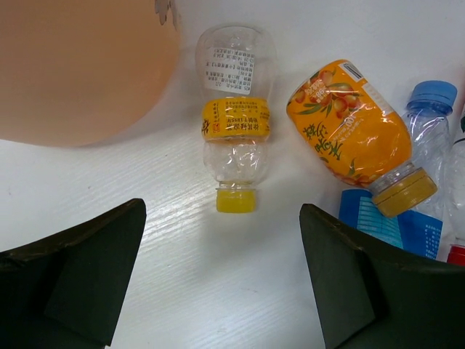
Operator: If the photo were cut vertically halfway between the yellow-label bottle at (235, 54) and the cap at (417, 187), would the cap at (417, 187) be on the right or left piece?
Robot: right
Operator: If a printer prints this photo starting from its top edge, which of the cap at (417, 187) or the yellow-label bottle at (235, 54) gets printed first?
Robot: the yellow-label bottle
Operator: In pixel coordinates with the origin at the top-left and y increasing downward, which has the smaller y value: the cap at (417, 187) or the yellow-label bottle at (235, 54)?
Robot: the yellow-label bottle
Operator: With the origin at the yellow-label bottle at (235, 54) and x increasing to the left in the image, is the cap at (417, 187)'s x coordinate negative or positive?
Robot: negative
